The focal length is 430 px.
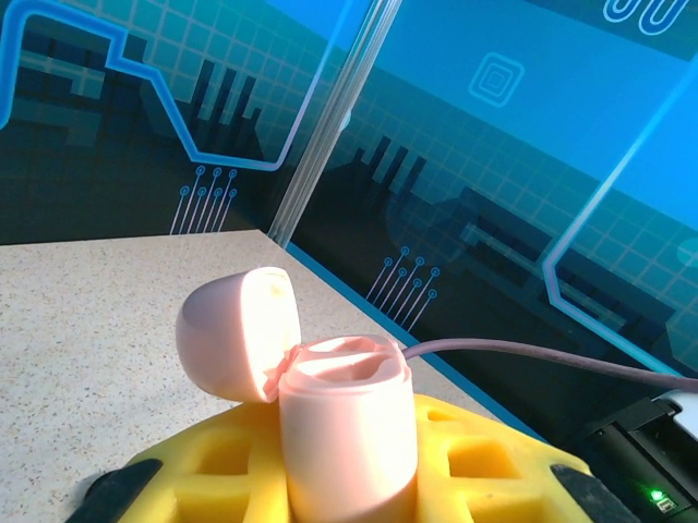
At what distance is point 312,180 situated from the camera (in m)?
0.916

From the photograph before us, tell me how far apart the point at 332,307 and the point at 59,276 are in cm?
42.2

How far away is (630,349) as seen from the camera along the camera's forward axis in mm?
663

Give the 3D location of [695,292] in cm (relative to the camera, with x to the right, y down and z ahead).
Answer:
(50.8, 4.7, 61.6)

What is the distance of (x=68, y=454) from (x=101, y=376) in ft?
0.304

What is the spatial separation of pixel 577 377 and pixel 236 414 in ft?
2.512

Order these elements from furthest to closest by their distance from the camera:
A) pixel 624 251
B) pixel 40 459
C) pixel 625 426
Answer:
1. pixel 624 251
2. pixel 40 459
3. pixel 625 426

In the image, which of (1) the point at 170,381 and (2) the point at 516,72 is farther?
(2) the point at 516,72

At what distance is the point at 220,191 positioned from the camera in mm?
775

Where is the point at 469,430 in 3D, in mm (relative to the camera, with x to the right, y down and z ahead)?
(20, 29, 71)

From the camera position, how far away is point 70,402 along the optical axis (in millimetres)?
391

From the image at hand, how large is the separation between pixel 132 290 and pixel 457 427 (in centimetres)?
58.3

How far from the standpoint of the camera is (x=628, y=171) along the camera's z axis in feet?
2.106

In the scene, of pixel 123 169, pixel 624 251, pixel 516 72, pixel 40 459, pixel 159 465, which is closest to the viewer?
pixel 159 465

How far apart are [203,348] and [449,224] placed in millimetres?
756

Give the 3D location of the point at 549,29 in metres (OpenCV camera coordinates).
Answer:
(0.321, -0.371, 0.675)

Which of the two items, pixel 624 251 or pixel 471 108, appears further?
pixel 471 108

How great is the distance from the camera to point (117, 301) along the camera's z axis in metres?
0.534

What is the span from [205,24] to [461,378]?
71.6 centimetres

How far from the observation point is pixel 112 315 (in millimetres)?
510

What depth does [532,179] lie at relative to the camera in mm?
712

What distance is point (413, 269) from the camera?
0.836m

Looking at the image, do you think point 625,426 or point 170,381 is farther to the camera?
point 170,381
